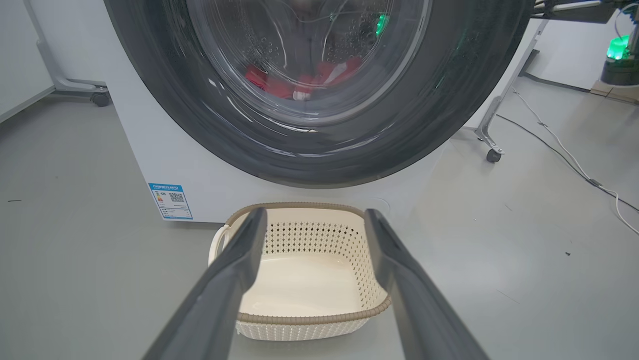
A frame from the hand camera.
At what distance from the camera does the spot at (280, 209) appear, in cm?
46.4 centimeters
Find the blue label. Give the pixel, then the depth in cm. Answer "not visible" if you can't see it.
(170, 200), 50.2 centimeters
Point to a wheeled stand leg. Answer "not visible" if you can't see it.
(491, 145)
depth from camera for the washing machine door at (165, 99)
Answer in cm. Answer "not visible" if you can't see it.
33.5 centimeters
